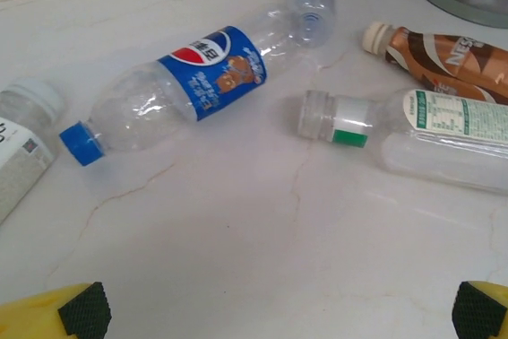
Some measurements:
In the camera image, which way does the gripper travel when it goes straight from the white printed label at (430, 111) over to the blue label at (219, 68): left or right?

Left.

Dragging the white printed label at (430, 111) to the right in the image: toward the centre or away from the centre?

Away from the centre.

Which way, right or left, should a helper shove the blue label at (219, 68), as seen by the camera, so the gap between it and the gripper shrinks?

Right.

